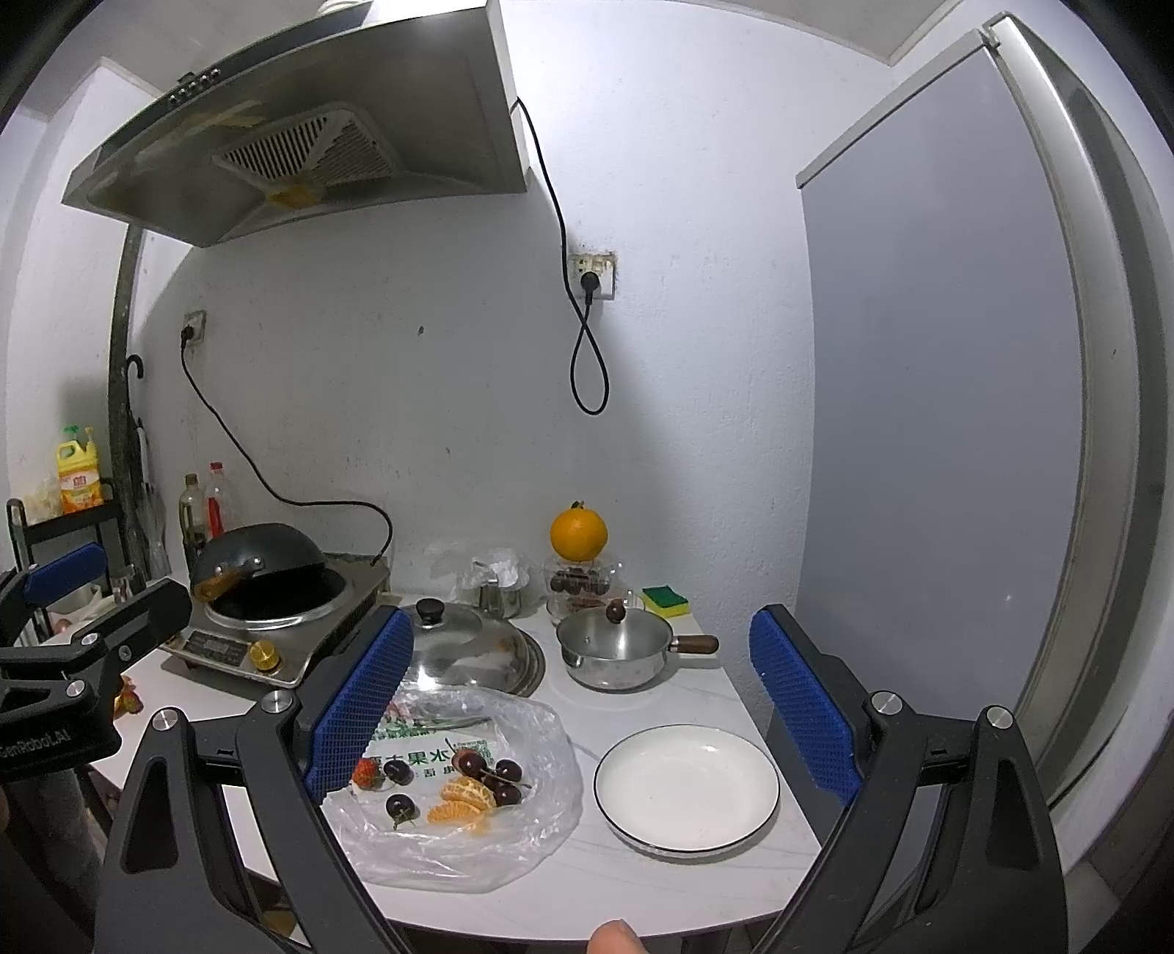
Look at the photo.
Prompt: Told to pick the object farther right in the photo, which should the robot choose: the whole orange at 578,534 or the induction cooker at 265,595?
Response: The whole orange.

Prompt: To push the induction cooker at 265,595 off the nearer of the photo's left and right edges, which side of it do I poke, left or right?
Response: Right.

